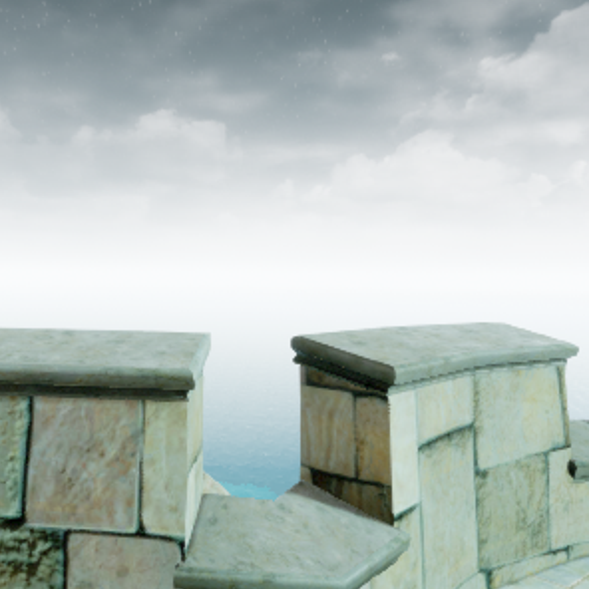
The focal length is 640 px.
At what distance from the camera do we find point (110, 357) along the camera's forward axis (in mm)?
3071

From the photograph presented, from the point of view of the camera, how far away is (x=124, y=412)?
2.99 metres

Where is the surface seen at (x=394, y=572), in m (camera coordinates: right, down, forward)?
(0.45, 1.34, 3.59)

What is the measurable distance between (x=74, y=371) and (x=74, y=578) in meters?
0.91

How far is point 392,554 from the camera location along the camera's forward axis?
3.40 m

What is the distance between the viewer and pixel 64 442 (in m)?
2.99

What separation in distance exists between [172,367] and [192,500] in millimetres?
673

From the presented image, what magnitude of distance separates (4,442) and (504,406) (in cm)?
315

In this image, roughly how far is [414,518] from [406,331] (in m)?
1.30

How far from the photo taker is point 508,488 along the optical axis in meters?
4.64

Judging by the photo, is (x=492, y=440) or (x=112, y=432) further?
(x=492, y=440)

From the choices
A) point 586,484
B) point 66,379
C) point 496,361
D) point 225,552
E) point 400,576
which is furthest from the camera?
point 586,484

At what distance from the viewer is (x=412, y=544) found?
3.75 m

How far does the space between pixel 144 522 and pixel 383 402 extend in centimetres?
135

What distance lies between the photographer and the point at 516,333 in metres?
5.17

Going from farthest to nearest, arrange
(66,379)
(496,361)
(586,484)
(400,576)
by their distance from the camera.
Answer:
(586,484) > (496,361) > (400,576) > (66,379)

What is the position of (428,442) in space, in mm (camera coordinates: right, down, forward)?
(703, 793, 3923)

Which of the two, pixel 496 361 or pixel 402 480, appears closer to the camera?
pixel 402 480

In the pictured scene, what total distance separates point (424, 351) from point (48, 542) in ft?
7.56

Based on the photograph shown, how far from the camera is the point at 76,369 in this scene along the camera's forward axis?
292 cm

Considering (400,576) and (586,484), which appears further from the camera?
(586,484)

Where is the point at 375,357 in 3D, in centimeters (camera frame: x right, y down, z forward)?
(40, 32, 366)

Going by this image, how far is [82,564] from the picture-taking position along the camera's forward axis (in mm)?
3006
